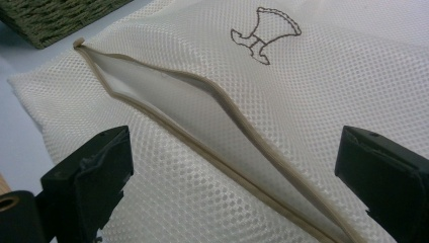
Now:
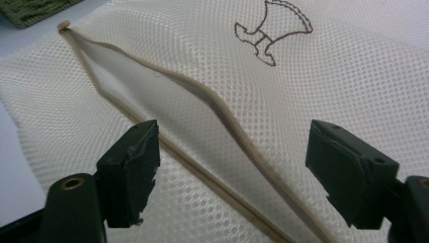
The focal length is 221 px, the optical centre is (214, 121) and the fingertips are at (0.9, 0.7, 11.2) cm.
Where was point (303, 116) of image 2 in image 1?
[299, 107]
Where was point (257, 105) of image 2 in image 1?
[253, 94]
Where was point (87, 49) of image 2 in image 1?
[100, 61]
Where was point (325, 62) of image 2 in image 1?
[315, 59]
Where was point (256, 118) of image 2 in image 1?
[253, 105]
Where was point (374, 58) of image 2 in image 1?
[365, 55]
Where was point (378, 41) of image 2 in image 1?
[367, 39]
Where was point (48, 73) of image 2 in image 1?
[65, 84]
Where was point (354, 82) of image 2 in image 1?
[348, 77]
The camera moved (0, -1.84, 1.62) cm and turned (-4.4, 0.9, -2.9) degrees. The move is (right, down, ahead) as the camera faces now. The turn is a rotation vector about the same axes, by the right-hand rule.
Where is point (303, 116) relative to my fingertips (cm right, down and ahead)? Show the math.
Match in image 1: (299, 107)
Lens distortion: small
Without the rotation = (299, 107) rotated by (4.4, -0.9, 2.9) degrees = (297, 94)
Parallax in y = 94 - 116 = -22 px
Pixels from centre = 94 - 121 = -27 px
Depth = (focal length · move down - pixels from centre · move ahead) / parallax = (221 · (-1.84) - (-27) · 1.62) / (-22) = (-406.64 - (-43.74)) / (-22) = -362.9 / (-22) = 16.5 cm
Right of the camera = (x - centre x) · depth / focal length = (303 - 214) · 16.5 / 221 = 6.6 cm
Down from the camera = (y - centre y) · depth / focal length = (116 - 121) · 16.5 / 221 = -0.4 cm
Offset = (right, down, depth) - fingertips = (6.6, -0.4, 16.5) - (0.9, 0.7, 11.2) = (5.7, -1.1, 5.3) cm
Between the fingers? no
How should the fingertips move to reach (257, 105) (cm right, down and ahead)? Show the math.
Match in image 1: (253, 94)
Lens distortion: small
Without the rotation = (253, 94) rotated by (4.4, -0.9, 2.9) degrees = (252, 79)
Parallax in y = 79 - 105 = -26 px
Pixels from centre = 79 - 121 = -42 px
Depth = (focal length · move down - pixels from centre · move ahead) / parallax = (221 · (-1.84) - (-42) · 1.62) / (-26) = (-406.64 - (-68.04)) / (-26) = -338.6 / (-26) = 13.0 cm
Right of the camera = (x - centre x) · depth / focal length = (257 - 214) · 13.0 / 221 = 2.5 cm
Down from the camera = (y - centre y) · depth / focal length = (105 - 121) · 13.0 / 221 = -0.9 cm
Offset = (right, down, depth) - fingertips = (2.5, -0.9, 13.0) - (0.9, 0.7, 11.2) = (1.6, -1.6, 1.8) cm
Between the fingers? no
